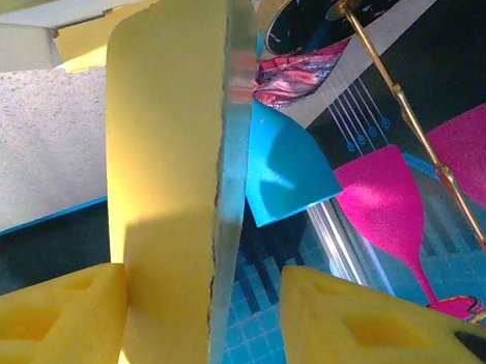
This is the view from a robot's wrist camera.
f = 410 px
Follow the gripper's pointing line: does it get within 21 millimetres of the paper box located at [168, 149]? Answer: no
